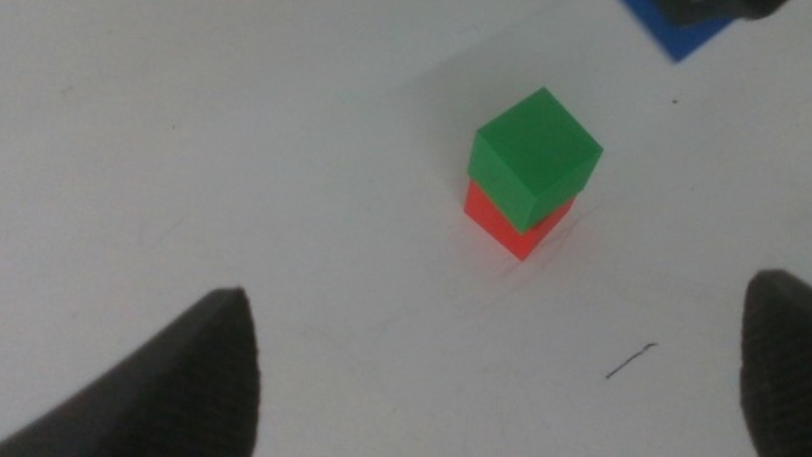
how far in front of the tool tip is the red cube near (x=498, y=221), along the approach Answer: roughly 326 millimeters
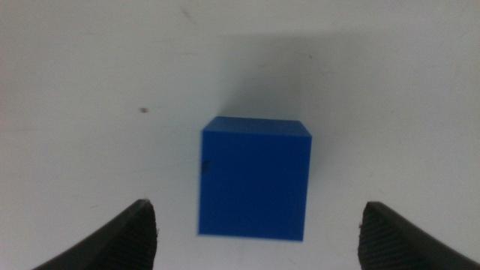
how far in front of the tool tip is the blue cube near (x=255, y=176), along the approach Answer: roughly 36 millimeters
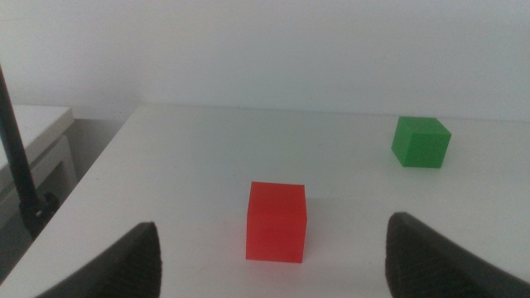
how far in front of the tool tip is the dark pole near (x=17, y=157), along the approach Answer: roughly 297 millimeters
